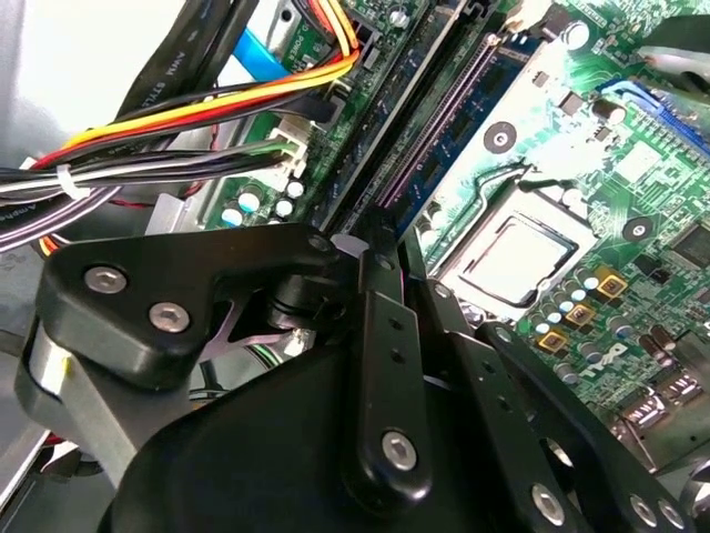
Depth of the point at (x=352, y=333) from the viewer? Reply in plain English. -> From the viewpoint of this photo, the point at (x=352, y=333) is 93 mm away.
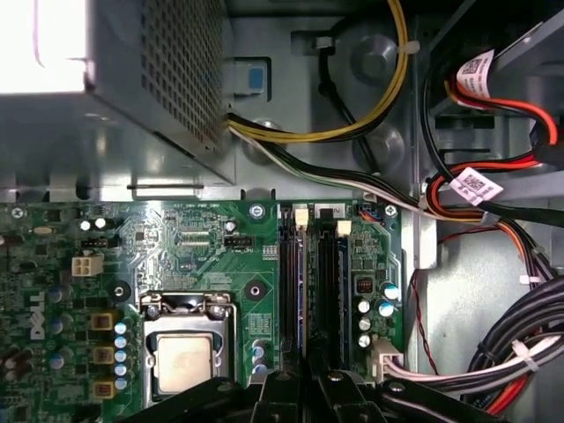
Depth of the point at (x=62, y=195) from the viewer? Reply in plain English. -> From the viewpoint of this photo, the point at (x=62, y=195) is 199 mm away.
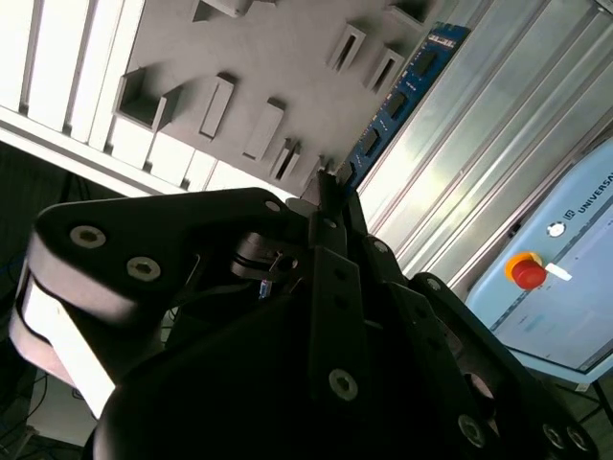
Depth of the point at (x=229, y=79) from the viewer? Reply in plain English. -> From the viewpoint of this photo, the point at (x=229, y=79) is 325 mm away.
